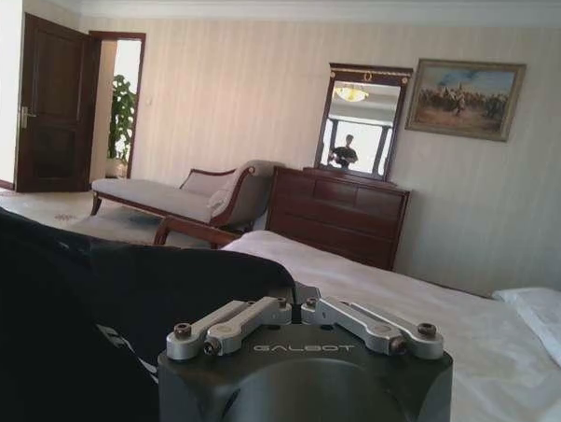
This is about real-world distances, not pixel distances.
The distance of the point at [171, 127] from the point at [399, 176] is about 2.547 m.
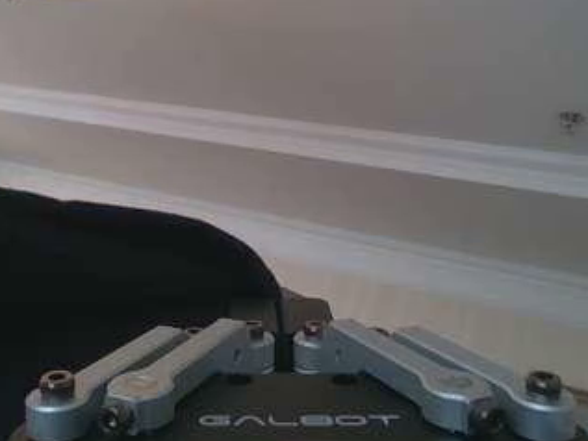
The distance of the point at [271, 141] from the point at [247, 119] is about 0.171 m.
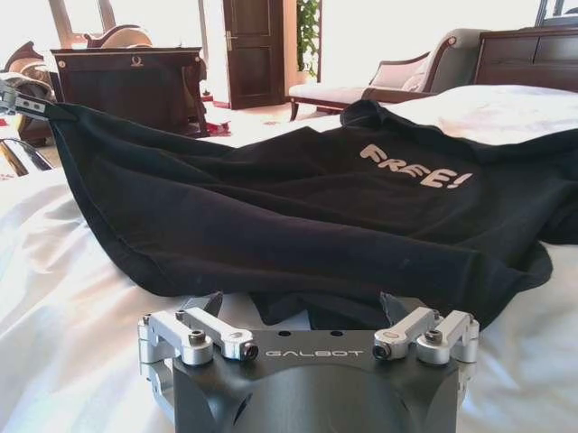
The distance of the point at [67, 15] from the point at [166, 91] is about 2.079 m.
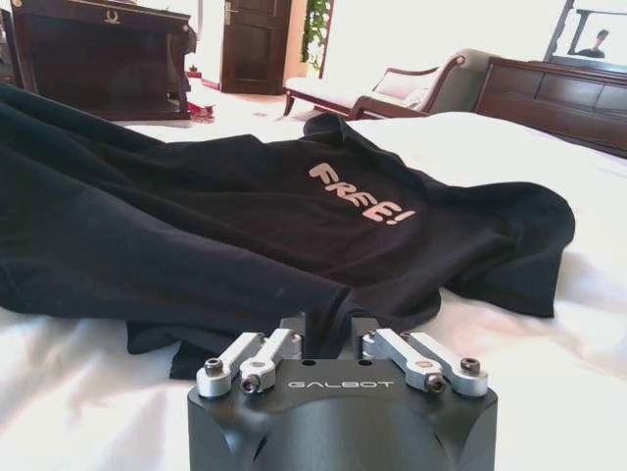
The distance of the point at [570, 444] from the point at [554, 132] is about 2.836 m.
